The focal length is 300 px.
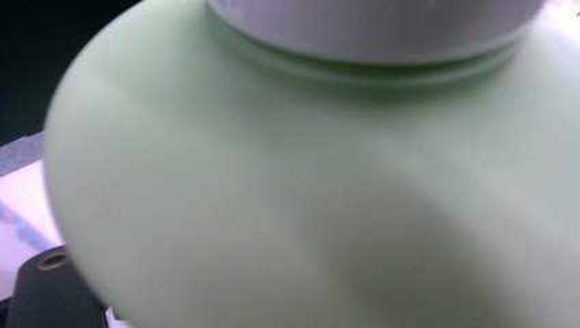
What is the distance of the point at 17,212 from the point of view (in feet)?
1.064

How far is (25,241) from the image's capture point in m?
0.303

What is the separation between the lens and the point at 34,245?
30.1cm

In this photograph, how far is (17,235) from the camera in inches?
12.08

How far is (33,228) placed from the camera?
312 millimetres
